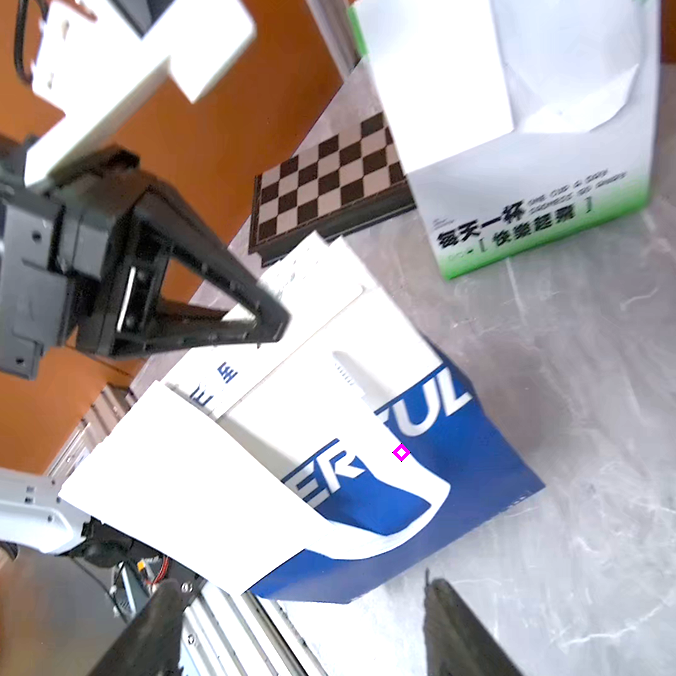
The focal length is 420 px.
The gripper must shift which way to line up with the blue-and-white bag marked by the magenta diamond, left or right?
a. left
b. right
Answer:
b. right
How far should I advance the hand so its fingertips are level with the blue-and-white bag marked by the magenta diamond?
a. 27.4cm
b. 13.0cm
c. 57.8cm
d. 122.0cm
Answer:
b. 13.0cm
